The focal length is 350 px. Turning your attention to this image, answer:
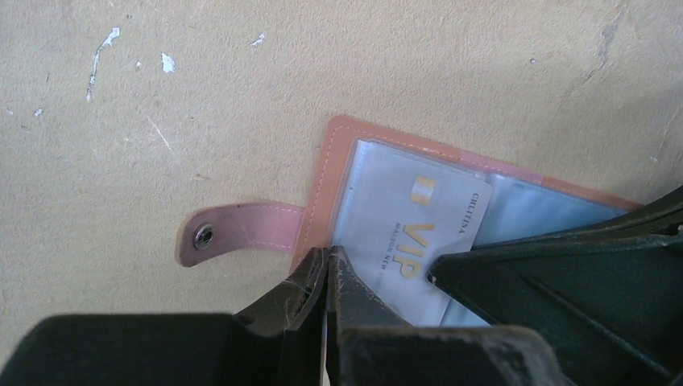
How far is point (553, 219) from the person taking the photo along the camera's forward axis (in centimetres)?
15.8

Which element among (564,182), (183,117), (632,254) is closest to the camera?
(632,254)

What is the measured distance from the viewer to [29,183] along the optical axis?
0.453ft

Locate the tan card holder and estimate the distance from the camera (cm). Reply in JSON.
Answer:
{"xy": [320, 173], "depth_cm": 14.9}

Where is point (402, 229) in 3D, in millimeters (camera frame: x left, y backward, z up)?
(-24, -149, -14)

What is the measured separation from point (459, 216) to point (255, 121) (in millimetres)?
95

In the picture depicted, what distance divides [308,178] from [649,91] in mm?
161

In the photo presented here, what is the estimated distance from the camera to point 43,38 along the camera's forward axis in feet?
0.424

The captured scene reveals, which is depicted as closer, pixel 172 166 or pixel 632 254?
pixel 632 254

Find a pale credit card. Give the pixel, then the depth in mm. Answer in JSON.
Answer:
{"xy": [411, 233], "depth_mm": 149}

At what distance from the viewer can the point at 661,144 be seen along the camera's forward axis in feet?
0.536

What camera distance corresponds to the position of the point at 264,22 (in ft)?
0.446

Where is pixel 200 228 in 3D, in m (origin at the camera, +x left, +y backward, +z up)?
(0.062, -0.146, -0.014)

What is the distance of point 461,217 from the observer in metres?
0.148

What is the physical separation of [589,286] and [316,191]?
4.30 inches

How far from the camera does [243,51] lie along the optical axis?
0.450ft

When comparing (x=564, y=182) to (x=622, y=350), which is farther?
(x=564, y=182)

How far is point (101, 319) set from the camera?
3.2 cm

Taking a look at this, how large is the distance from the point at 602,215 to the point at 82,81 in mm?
233
